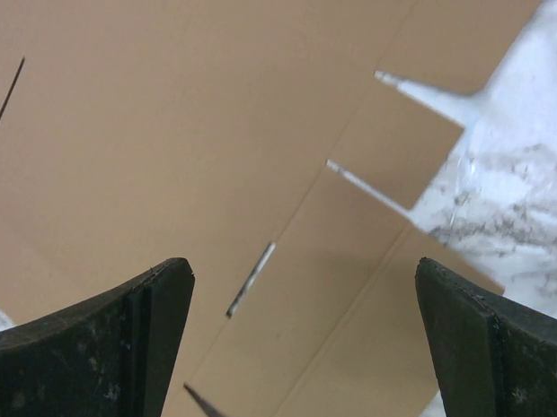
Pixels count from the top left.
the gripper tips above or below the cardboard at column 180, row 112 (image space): below
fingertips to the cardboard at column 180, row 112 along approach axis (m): 0.146
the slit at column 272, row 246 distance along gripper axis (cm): 6.6
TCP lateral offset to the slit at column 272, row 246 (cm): left by 2.3
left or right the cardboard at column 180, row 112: left
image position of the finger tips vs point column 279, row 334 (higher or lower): higher
